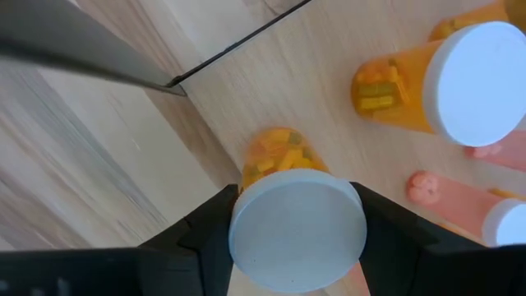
Which gripper-frame move puts the fingers right at the round white cap located at (505, 221)? In inches, please. right: 4, down: 1 and forward: 0
